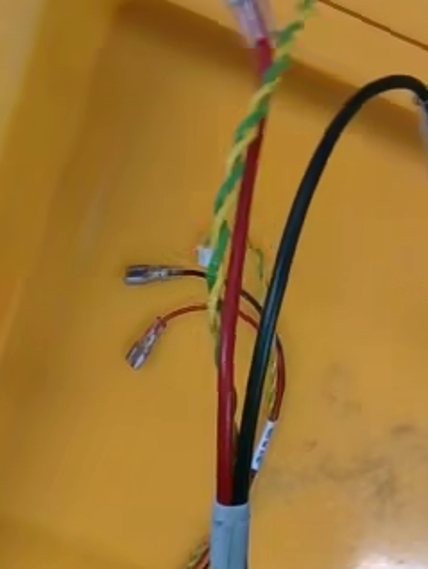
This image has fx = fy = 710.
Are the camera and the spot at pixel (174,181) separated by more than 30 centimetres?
no

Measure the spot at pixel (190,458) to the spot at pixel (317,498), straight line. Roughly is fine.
I'd say 6 centimetres.

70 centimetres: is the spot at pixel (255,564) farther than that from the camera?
no

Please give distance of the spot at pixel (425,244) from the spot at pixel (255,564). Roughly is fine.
They're about 16 centimetres apart.

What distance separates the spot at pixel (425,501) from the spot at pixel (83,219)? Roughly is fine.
~18 centimetres

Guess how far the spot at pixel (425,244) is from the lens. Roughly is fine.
The spot at pixel (425,244) sits about 26 centimetres away.

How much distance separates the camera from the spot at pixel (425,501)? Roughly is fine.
It's about 29 centimetres away.

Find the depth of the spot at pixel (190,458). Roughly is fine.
30 centimetres, roughly.

